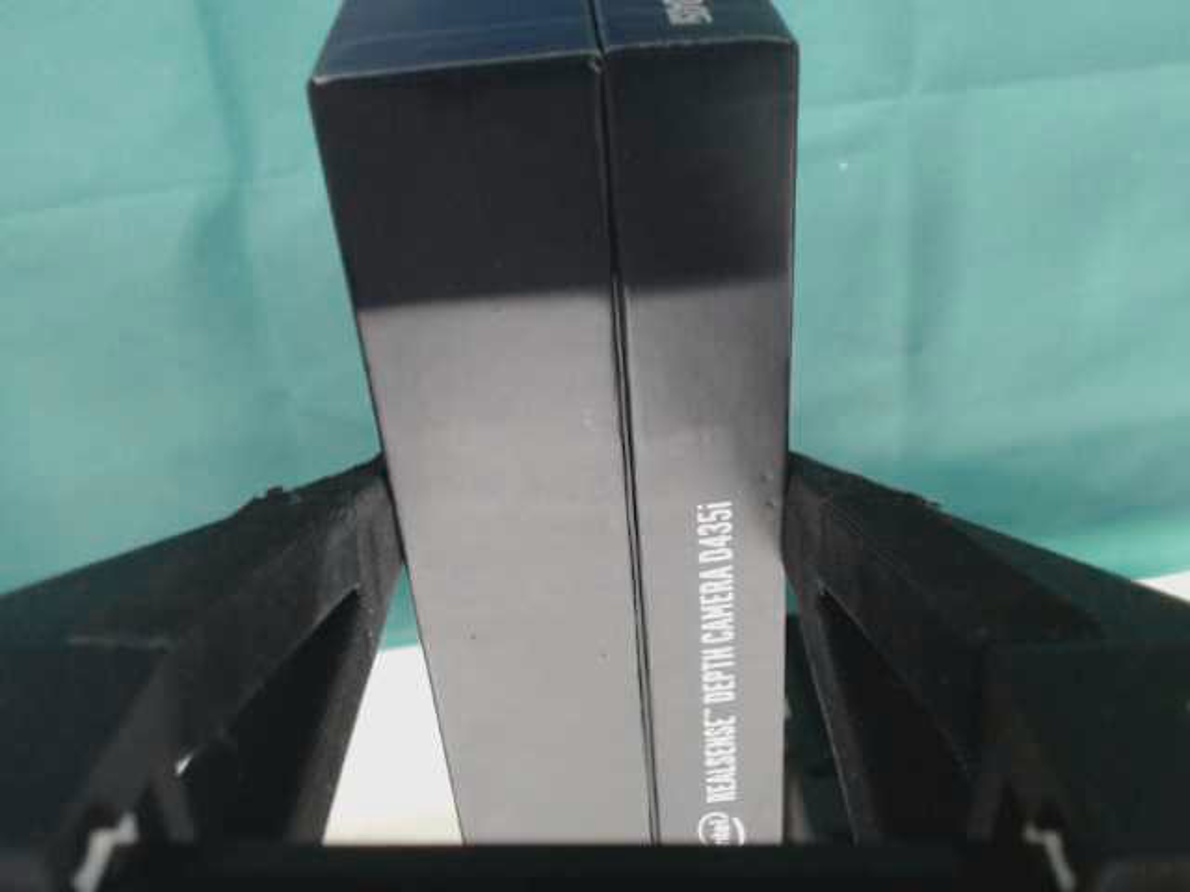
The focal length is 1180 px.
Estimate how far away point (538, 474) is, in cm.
15.3
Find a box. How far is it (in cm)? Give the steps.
Position in the image: (558, 465)
Endpoints: (378, 421), (787, 421)
Apparent span = 787 - 378 = 409 px
Real span ≈ 5.1 cm
Depth = focal length * real span / apparent span = 1180 * 5.1 / 409 = 14.7 cm
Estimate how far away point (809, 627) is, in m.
0.147
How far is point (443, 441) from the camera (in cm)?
14.9
